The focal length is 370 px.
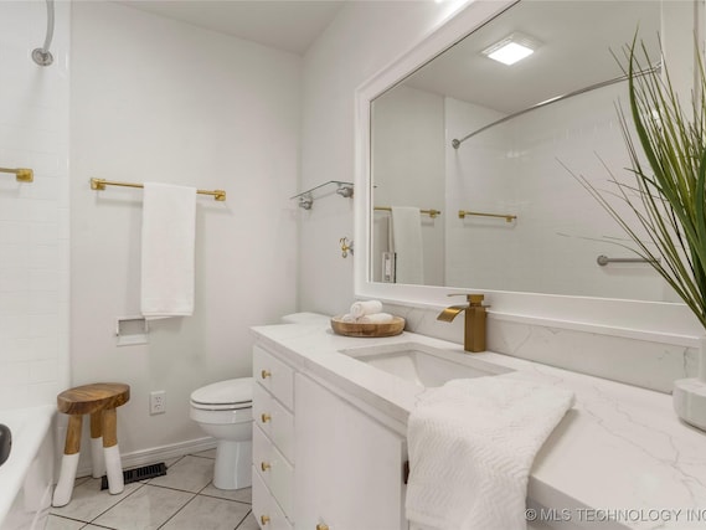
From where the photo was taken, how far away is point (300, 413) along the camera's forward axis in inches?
43.4

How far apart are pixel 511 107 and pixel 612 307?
672 mm

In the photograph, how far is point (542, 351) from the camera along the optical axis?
100 cm

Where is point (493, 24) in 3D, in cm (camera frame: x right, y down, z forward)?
(45, -77, 118)

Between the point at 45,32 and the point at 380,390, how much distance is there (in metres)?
2.33

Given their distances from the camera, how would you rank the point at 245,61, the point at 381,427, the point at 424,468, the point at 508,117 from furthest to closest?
the point at 245,61 > the point at 508,117 > the point at 381,427 > the point at 424,468

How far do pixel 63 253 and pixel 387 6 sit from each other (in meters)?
1.93

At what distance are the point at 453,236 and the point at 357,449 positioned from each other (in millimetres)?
849

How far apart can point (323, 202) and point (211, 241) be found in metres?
0.71

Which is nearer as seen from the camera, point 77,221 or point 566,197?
point 566,197

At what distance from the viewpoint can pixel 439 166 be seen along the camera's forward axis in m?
1.45

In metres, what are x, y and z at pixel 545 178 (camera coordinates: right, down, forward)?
(0.56, -0.25, 1.07)

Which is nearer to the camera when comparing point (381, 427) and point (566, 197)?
point (381, 427)

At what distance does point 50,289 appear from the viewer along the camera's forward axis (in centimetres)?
182

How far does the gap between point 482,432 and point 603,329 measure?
1.75ft

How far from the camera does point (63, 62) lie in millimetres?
1857

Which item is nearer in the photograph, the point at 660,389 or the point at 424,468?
the point at 424,468

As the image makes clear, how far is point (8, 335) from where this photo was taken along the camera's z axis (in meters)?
1.73

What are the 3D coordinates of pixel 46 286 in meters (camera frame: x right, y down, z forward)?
(-1.49, 0.10, 1.81)

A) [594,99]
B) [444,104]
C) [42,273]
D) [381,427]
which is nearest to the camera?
[381,427]

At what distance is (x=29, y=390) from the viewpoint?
177 cm

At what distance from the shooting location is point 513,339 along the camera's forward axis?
1.08 metres

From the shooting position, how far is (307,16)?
6.85ft
